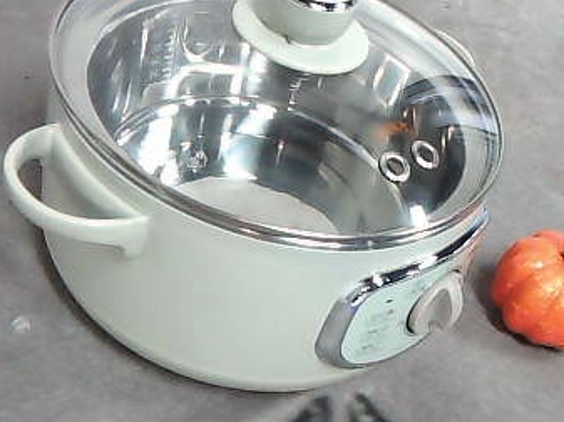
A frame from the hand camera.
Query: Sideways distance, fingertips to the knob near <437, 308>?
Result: About 2in right, I think.
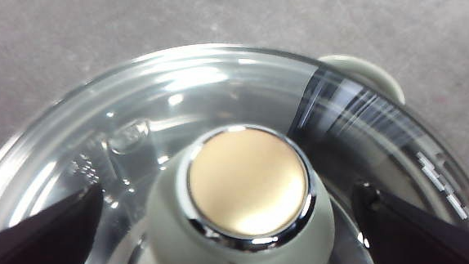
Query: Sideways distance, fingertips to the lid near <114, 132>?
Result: About 3in left, I think.
